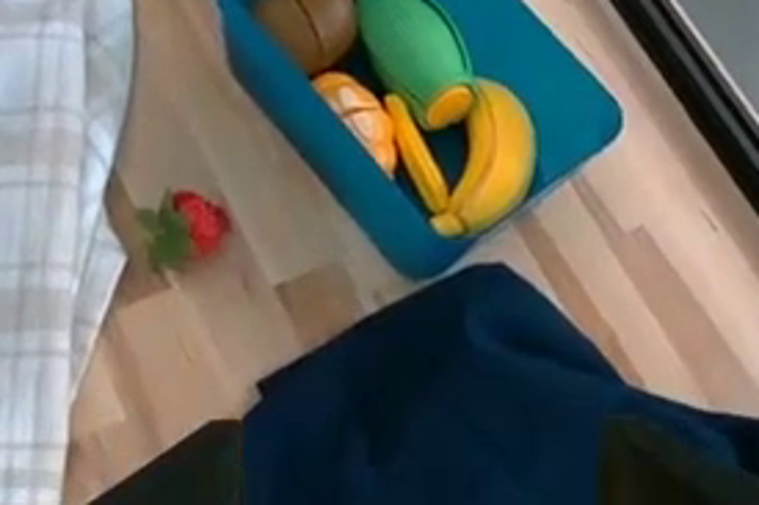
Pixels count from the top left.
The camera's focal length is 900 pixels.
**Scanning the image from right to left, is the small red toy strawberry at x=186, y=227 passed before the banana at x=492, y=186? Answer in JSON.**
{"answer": "no"}

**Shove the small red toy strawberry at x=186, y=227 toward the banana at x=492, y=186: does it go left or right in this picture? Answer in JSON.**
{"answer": "right"}

